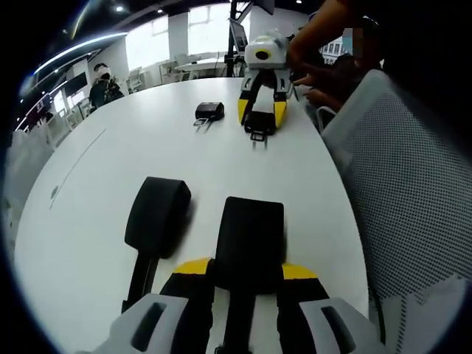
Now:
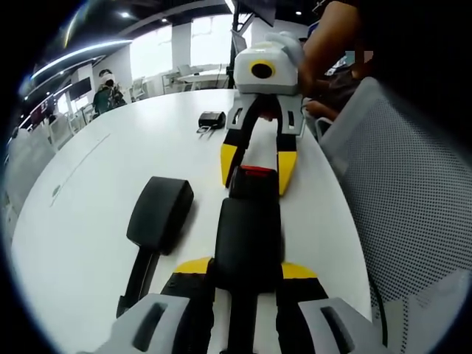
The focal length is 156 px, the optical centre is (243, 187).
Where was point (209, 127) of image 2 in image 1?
[206, 119]
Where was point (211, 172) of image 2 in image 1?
[209, 168]
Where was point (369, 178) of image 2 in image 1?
[373, 175]
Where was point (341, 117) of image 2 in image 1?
[344, 109]
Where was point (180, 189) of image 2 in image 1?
[176, 191]
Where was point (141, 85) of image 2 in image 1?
[138, 75]
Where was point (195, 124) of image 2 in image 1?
[192, 116]
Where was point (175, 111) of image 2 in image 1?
[171, 103]
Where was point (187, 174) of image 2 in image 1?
[184, 170]
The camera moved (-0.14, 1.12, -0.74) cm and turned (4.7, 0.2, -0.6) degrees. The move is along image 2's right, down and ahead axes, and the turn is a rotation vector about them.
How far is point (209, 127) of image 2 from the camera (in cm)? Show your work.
Same point in image 1: (206, 119)
Lens distortion: too large to triangulate
Depth ≈ 29.0 cm
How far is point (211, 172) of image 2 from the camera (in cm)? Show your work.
Same point in image 1: (209, 168)
Lens distortion: small
Without the rotation = (209, 168) rotated by (-4.7, -0.2, 0.6) degrees = (209, 181)
Parallax in y = 181 − 172 = 9 px, too small to triangulate
Depth ≈ 20.3 cm
